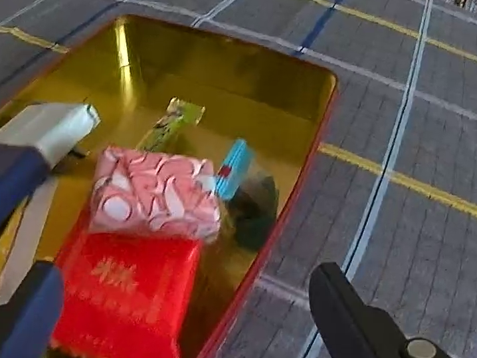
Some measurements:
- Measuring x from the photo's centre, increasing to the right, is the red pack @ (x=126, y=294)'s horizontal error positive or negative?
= negative
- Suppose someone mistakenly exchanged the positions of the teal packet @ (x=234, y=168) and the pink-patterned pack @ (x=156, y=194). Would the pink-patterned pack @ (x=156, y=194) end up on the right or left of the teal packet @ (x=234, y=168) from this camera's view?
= right
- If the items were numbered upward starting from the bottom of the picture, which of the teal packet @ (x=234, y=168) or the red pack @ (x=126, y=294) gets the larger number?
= the teal packet
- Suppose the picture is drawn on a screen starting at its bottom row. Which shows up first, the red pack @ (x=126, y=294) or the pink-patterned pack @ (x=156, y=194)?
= the red pack
